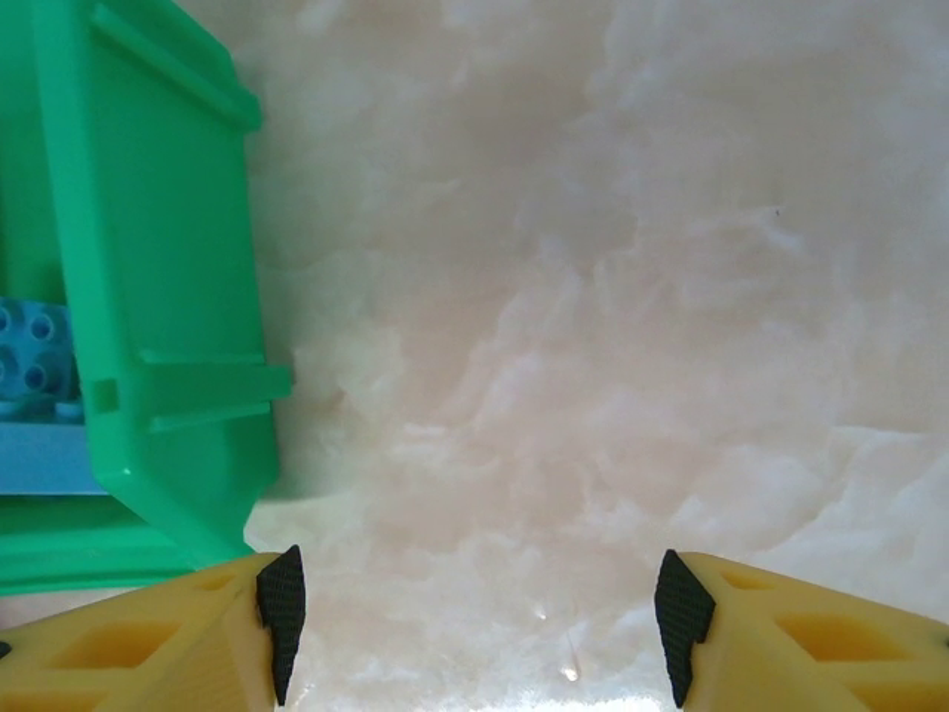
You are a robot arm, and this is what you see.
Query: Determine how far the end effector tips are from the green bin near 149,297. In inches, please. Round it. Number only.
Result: 4
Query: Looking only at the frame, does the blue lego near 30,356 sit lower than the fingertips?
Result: no
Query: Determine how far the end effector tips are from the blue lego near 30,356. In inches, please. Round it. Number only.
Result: 7
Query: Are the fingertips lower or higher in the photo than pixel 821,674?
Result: higher
